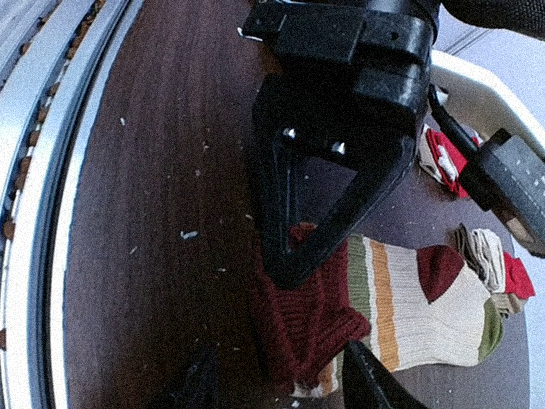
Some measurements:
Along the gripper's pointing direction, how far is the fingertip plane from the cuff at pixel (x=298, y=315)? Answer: Around 0.8 inches.
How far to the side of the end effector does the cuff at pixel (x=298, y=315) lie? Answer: 0.3 inches right.
